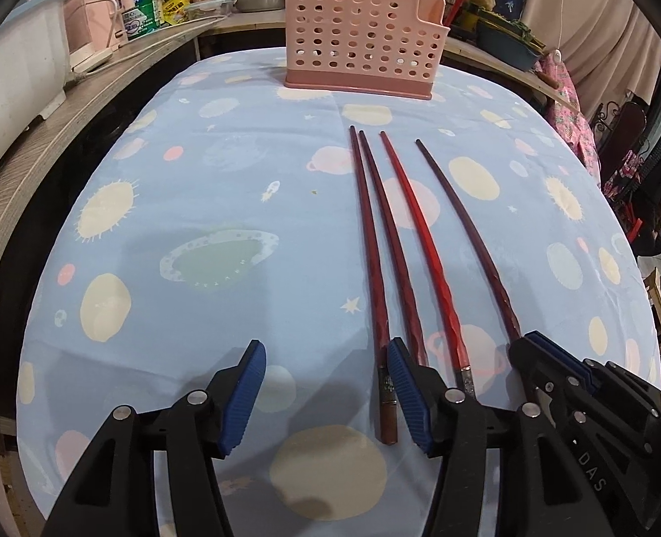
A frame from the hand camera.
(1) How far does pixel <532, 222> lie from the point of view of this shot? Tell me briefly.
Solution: The estimated depth of pixel <532, 222> from the camera is 0.189 metres.
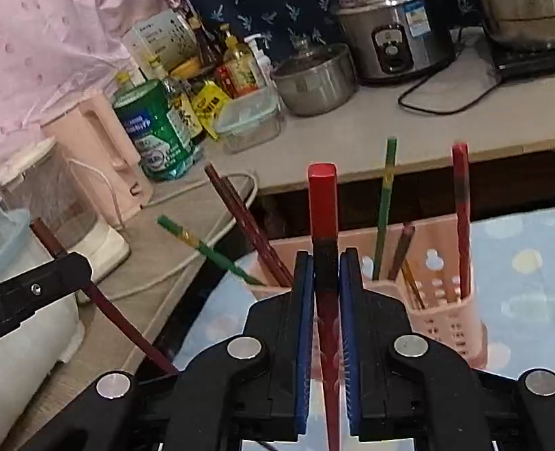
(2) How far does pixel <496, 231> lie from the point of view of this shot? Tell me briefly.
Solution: The estimated depth of pixel <496, 231> from the camera is 0.466 metres.
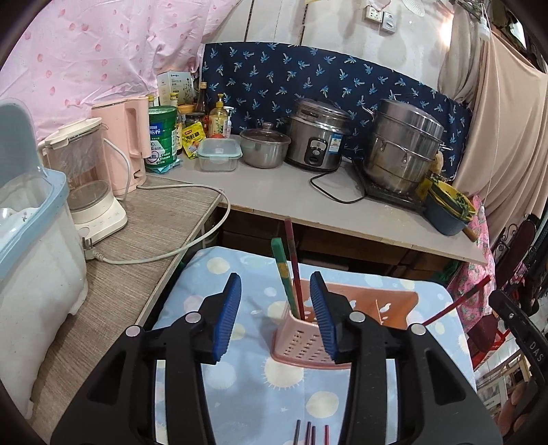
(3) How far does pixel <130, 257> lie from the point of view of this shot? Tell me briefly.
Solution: The estimated depth of pixel <130, 257> from the camera is 0.303 metres.
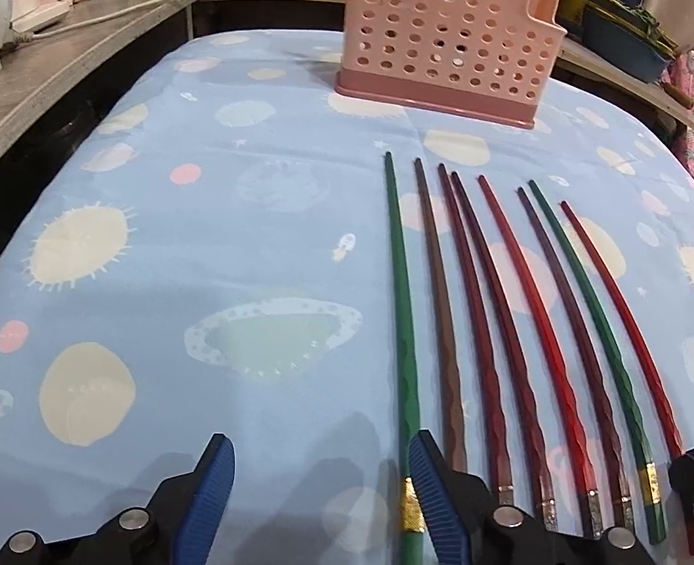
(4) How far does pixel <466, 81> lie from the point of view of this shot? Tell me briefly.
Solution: The estimated depth of pixel <466, 81> from the camera is 0.300 metres.
